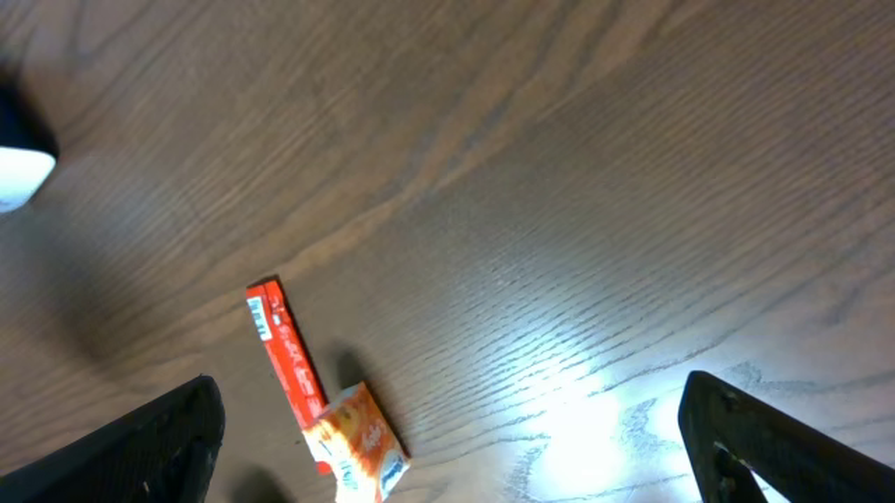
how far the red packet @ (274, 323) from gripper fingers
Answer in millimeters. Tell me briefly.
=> Distance from the fingertips to the red packet @ (274, 323): 273 millimeters.
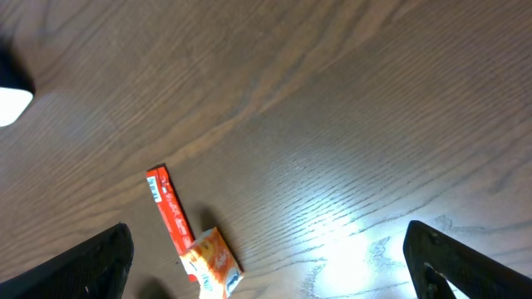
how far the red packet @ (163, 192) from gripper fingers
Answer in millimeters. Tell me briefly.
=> Distance from the fingertips to the red packet @ (163, 192): 273 millimeters.
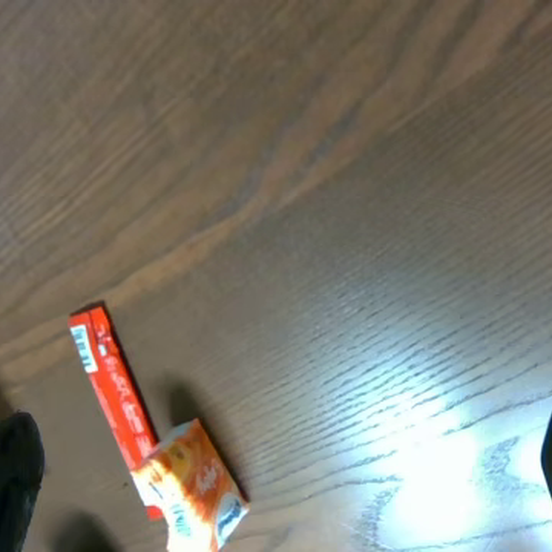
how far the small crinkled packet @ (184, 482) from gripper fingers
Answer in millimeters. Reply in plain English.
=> Distance from the fingertips to the small crinkled packet @ (184, 482): 228 millimeters.
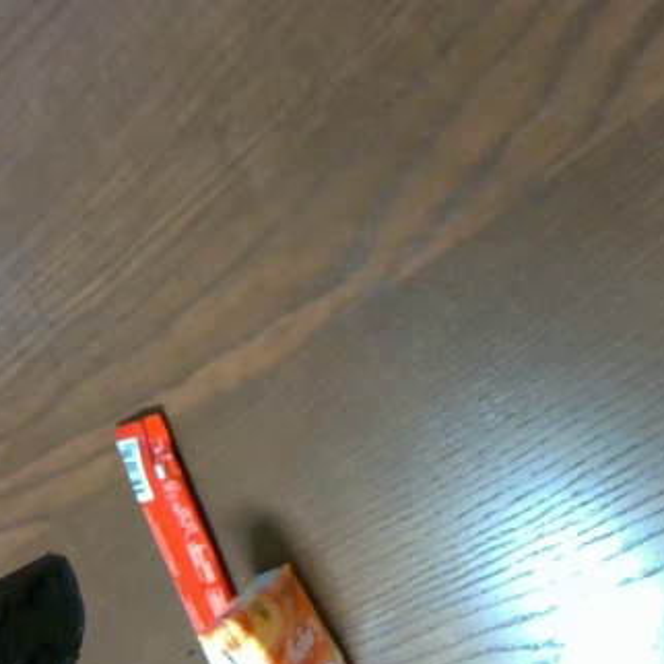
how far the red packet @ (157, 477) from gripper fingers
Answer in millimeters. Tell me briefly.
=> Distance from the fingertips to the red packet @ (157, 477): 274 millimeters.
